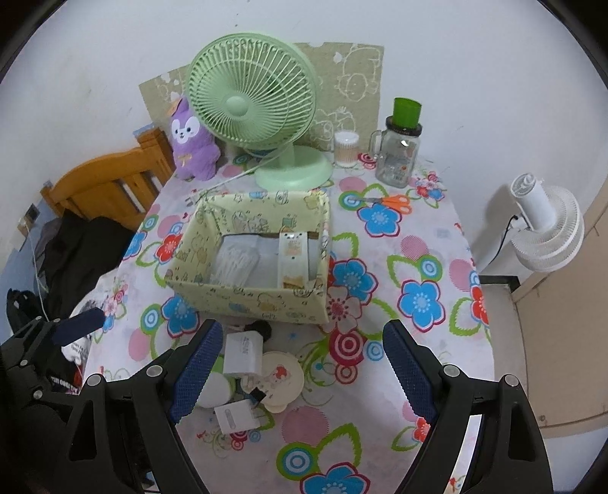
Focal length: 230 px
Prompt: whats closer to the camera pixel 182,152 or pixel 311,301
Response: Pixel 311,301.

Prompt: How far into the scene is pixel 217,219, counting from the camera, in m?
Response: 0.360 m.

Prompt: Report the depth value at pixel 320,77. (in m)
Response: 0.386 m.

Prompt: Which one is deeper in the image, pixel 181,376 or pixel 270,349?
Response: Pixel 270,349.

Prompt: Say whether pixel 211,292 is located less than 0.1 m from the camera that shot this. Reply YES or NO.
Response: NO.

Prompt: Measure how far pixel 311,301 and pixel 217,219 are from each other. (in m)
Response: 0.222 m.

